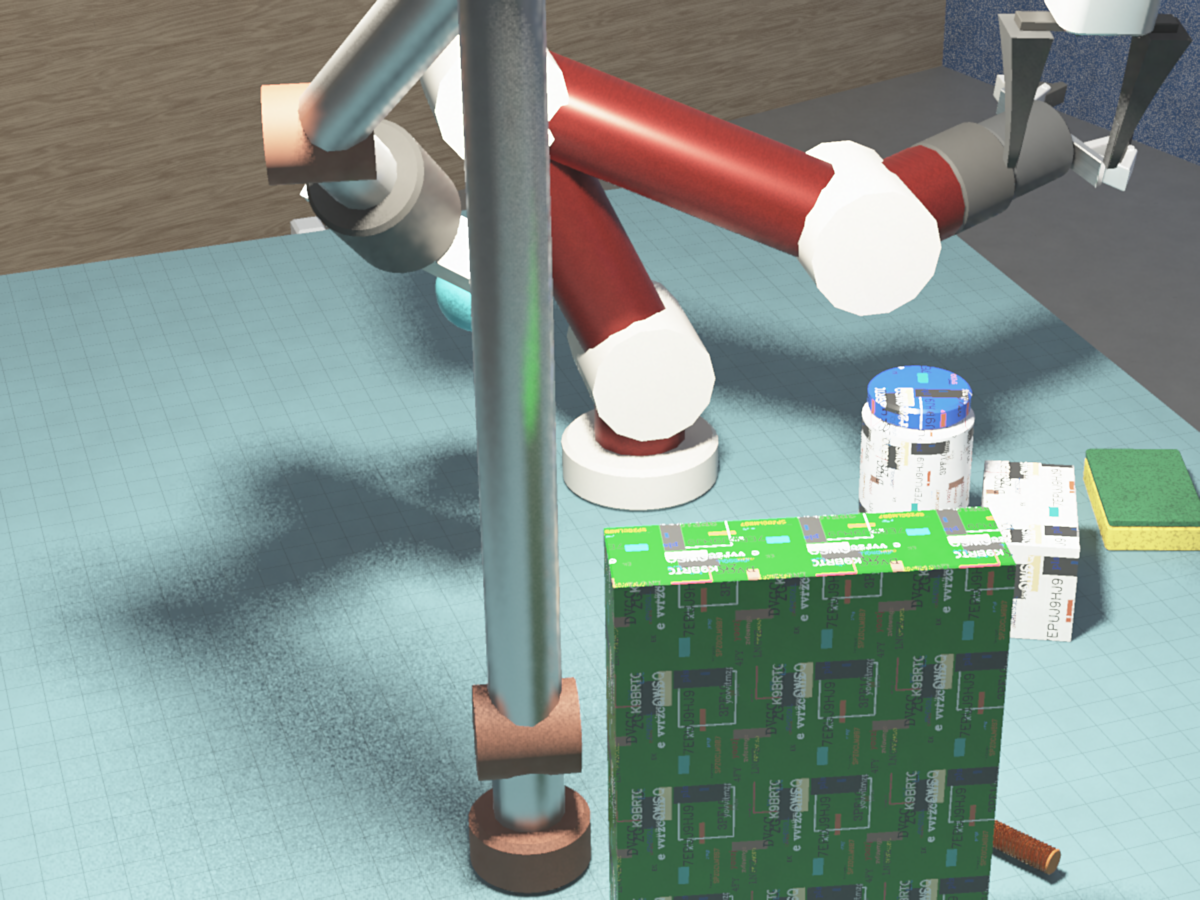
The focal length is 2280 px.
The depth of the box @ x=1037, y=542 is 1.49 m.
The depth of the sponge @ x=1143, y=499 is 1.63 m.
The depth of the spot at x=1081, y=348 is 1.91 m.
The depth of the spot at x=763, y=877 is 1.18 m.
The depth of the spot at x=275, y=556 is 1.63 m.
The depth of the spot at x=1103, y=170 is 1.62 m.
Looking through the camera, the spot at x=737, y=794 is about 1.16 m away.
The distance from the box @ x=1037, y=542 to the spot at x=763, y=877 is 0.40 m.
